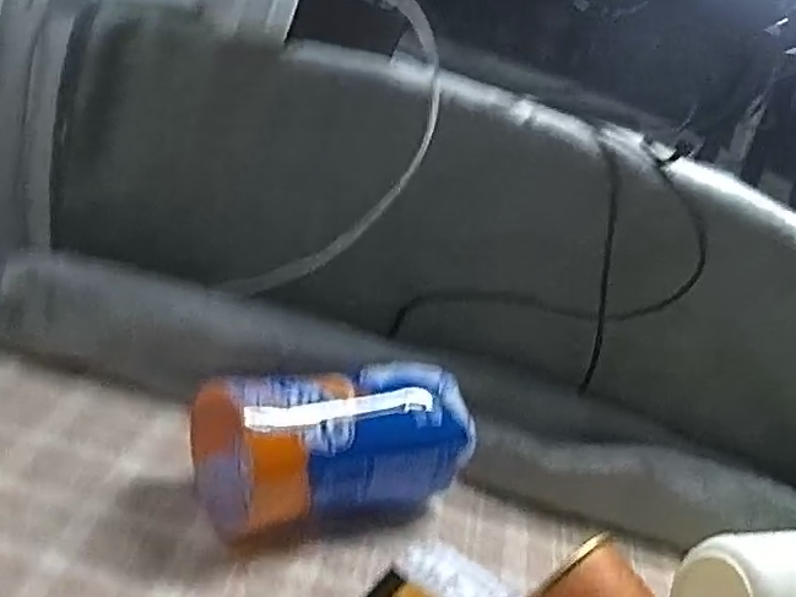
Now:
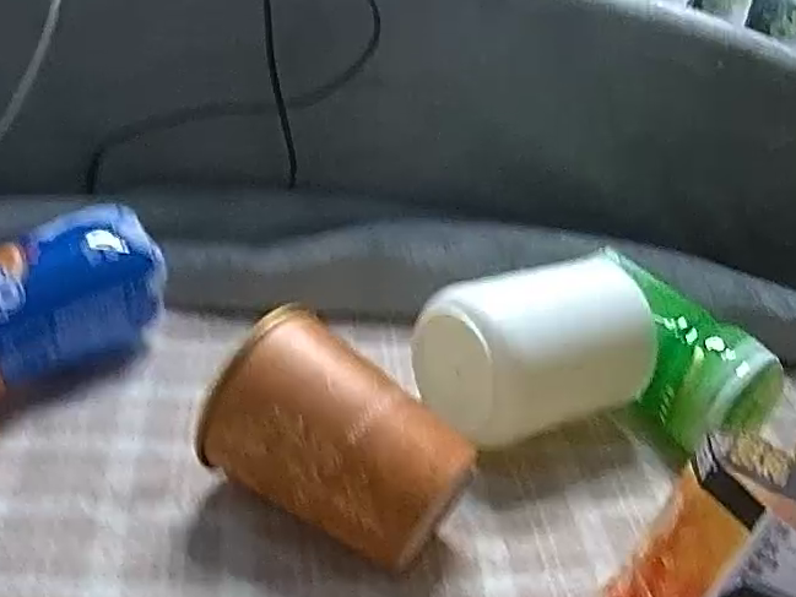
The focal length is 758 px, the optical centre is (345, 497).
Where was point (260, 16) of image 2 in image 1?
[603, 224]
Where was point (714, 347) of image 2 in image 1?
out of view
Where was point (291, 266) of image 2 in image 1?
[572, 469]
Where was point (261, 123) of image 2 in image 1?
[574, 323]
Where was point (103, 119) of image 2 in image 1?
[430, 273]
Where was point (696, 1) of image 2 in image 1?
out of view
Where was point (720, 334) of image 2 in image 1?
out of view
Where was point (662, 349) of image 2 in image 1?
out of view
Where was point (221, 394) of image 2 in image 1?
out of view
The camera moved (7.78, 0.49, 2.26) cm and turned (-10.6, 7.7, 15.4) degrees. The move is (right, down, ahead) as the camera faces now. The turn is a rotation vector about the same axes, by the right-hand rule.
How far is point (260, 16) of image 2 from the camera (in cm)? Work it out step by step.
Match in image 1: (603, 224)
Lens distortion: too large to triangulate
Estimated depth ≈ 31.7 cm
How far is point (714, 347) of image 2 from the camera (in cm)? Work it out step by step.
Match in image 1: out of view, so can't triangulate
Estimated depth ≈ 31.5 cm
